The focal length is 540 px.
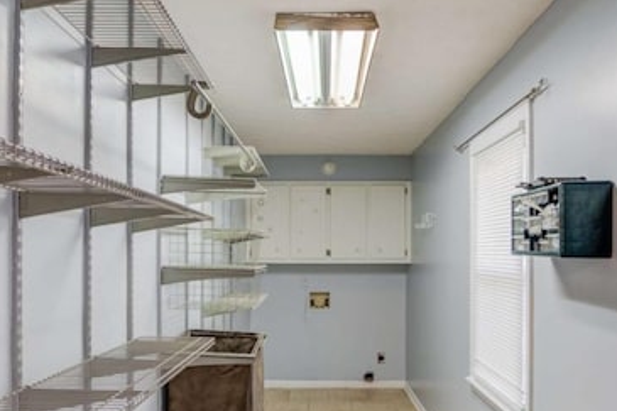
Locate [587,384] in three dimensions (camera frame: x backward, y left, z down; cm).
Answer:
(-184, -98, 63)

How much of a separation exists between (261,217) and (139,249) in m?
3.20

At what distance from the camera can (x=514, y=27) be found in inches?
98.1

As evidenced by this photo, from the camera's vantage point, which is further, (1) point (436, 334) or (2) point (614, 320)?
(1) point (436, 334)

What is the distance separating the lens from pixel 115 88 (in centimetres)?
218

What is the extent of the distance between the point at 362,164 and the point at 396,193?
47 cm

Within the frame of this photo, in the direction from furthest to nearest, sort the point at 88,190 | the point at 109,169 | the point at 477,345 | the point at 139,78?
the point at 477,345 → the point at 139,78 → the point at 109,169 → the point at 88,190

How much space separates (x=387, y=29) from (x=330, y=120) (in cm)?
180

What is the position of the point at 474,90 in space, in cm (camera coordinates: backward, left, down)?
(-338, -102, -70)

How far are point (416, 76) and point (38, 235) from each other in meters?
2.29

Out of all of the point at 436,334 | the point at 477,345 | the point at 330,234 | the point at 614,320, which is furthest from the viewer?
the point at 330,234

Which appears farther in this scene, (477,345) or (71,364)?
(477,345)

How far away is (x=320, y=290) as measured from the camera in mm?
5746

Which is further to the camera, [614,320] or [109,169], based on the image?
[109,169]

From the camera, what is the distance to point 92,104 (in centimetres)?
194

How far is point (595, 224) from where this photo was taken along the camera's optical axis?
1.73m

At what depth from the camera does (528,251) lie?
6.75ft

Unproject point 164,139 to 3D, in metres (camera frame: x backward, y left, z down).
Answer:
(-2.82, 0.73, -0.33)

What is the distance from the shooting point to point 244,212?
17.8 ft

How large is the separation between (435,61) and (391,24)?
0.57 meters

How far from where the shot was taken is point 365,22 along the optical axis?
232 cm

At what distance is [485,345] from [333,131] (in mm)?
2302

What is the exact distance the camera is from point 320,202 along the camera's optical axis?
567cm
